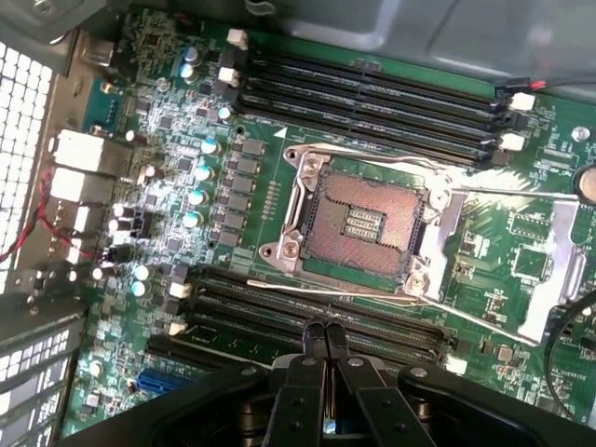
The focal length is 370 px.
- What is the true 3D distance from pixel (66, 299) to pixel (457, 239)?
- 224 millimeters
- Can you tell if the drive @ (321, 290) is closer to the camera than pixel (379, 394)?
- not found
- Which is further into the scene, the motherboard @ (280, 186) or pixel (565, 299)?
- the motherboard @ (280, 186)
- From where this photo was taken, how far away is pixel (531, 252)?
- 195 millimeters
